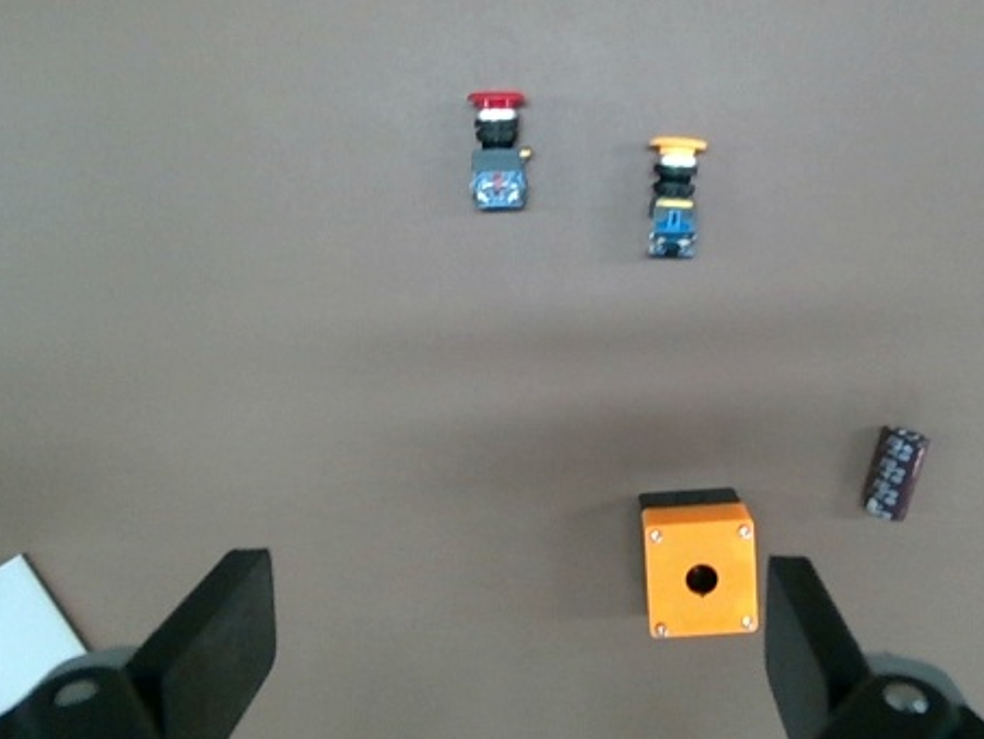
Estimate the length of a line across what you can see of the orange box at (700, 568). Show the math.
Actual span ~ 9.3 cm
Endpoints: (696, 492), (705, 633)
Span in pixels = sqrt((705 - 696)**2 + (633 - 492)**2) = 141 px
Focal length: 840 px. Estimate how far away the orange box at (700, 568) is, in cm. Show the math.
Depth = focal length * actual span / span in pixels = 840 * 9.3 / 141 = 55.4 cm
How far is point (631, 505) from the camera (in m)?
0.614
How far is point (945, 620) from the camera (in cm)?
62.4
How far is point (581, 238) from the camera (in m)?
0.593
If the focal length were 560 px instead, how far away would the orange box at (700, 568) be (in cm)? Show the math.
Depth = focal length * actual span / span in pixels = 560 * 9.3 / 141 = 36.9 cm
